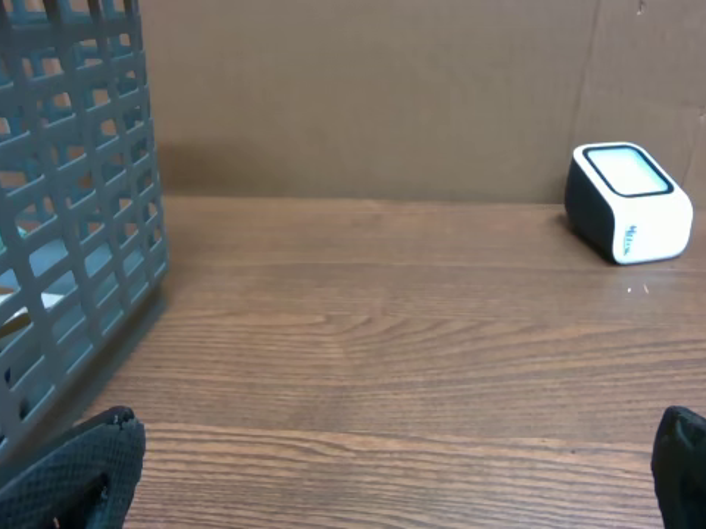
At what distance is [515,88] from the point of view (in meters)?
0.540

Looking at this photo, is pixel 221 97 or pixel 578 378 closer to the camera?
pixel 578 378

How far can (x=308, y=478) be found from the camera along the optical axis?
0.275 m

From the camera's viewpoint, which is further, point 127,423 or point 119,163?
point 119,163

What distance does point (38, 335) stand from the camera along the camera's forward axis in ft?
0.875

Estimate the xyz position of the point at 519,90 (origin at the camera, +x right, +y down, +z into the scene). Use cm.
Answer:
(19.4, -20.3, 54.0)

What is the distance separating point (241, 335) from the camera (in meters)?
0.393

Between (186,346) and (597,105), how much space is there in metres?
0.507

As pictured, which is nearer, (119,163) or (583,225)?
(119,163)

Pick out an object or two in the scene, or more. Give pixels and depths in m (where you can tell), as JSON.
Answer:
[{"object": "scanner", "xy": [630, 204], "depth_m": 0.435}, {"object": "basket mesh", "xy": [21, 234]}]

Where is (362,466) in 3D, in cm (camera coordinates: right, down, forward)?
(0.6, 11.9, 27.9)

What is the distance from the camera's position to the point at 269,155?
0.634 meters

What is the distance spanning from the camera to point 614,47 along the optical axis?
500 mm

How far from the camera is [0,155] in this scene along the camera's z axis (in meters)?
0.229

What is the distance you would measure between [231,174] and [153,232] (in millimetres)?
295

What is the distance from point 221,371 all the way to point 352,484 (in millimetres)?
138

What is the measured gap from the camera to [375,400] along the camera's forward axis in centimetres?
32.3

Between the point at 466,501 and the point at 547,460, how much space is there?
0.058m
